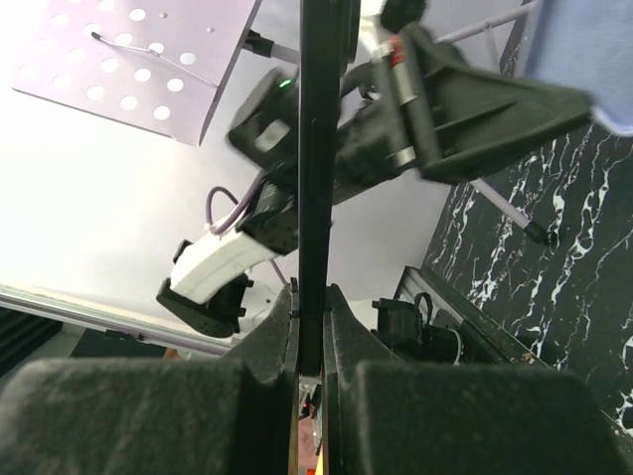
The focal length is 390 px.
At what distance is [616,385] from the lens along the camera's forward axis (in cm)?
33.9

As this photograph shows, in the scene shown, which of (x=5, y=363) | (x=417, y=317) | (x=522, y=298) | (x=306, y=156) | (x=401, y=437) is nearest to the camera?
(x=401, y=437)

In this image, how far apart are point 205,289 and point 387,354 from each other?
1.423 feet

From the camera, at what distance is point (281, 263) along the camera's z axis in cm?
83.4

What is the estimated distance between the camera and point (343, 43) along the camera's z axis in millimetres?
74

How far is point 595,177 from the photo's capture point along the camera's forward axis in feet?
1.42

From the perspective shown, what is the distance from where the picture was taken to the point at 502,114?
0.22m

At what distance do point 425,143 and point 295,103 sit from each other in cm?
10.0

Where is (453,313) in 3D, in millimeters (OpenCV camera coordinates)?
(228, 126, 644)

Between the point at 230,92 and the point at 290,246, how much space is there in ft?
1.67

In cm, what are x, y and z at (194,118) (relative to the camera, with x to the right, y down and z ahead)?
(-14.8, -14.4, 47.2)

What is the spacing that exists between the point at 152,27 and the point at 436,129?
44.7cm

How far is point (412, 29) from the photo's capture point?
253mm

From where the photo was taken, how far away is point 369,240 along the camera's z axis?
0.86 m

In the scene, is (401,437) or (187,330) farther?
(187,330)

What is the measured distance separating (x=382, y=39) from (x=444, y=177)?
11.7cm

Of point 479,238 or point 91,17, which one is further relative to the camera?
point 479,238

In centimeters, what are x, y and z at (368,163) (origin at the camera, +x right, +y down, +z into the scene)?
(3.9, -5.5, 29.3)

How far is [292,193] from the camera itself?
1.126 ft

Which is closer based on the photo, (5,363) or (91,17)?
(91,17)

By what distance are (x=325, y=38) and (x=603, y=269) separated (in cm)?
43.2

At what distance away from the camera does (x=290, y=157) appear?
30.9cm

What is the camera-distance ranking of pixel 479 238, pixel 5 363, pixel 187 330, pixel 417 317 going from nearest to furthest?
1. pixel 417 317
2. pixel 479 238
3. pixel 187 330
4. pixel 5 363
